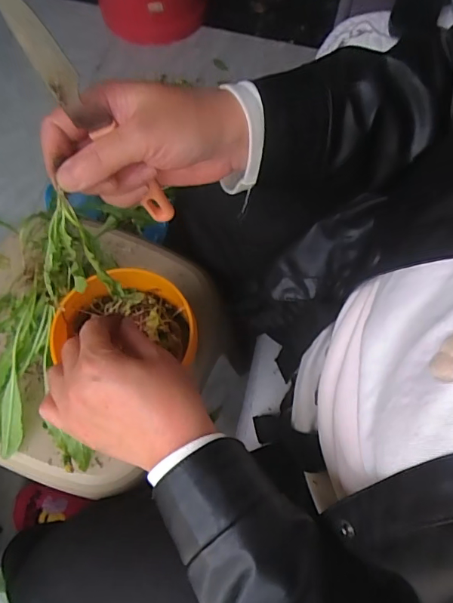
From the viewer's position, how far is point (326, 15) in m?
1.295

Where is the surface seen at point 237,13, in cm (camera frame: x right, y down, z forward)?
(3.0, -77.8, 123.8)

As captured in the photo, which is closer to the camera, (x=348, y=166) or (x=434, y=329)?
(x=434, y=329)

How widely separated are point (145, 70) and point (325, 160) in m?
1.056

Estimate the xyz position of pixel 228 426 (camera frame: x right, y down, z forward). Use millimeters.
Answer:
(4, 254, 925)

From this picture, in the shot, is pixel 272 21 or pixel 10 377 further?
pixel 272 21

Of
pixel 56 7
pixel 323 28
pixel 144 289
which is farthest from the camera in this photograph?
pixel 323 28

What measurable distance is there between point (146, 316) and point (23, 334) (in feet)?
0.409

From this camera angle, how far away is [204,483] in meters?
0.265

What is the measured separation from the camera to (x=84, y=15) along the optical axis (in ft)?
3.655

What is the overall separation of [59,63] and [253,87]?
11.4cm

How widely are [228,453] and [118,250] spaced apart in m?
0.327

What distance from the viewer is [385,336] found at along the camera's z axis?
0.843 feet

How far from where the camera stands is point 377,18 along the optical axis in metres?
0.530

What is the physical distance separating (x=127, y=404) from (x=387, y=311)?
167mm

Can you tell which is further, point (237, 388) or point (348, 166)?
point (237, 388)

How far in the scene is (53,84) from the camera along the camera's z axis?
0.832ft

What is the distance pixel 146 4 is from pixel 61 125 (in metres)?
1.050

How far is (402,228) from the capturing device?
270 mm

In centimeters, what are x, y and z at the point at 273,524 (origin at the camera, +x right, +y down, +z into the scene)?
(2.7, 12.9, 26.2)

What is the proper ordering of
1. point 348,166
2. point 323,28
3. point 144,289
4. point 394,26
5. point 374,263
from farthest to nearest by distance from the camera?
point 323,28, point 394,26, point 144,289, point 348,166, point 374,263

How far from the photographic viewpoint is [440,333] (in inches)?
8.40

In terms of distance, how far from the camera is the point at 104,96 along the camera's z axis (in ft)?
0.911
